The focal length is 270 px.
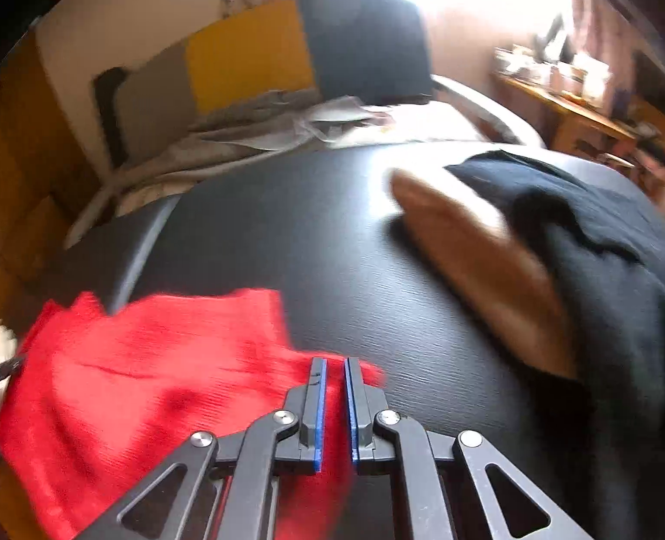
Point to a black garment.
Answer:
(601, 259)

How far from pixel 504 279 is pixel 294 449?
15.1cm

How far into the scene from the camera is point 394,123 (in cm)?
57.9

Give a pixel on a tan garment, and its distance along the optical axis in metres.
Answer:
[475,259], 0.159 metres

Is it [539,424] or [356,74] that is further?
[356,74]

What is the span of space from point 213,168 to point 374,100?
1.644 feet

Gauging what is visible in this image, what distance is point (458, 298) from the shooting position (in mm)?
171

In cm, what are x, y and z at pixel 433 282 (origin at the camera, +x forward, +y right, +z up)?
(18.4, 7.3, -0.8)

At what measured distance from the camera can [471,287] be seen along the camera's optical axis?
165 mm

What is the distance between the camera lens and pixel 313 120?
0.628 metres

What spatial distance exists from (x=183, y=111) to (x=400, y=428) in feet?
3.233

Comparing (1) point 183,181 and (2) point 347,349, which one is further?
(1) point 183,181

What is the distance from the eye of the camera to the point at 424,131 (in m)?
0.551

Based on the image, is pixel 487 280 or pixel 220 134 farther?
pixel 220 134

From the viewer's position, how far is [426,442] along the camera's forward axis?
0.192ft

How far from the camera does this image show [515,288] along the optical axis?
0.442 ft

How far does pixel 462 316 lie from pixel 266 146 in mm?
603

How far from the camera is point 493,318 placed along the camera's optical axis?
150mm

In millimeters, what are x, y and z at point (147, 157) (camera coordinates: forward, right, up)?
(754, -695, 442)
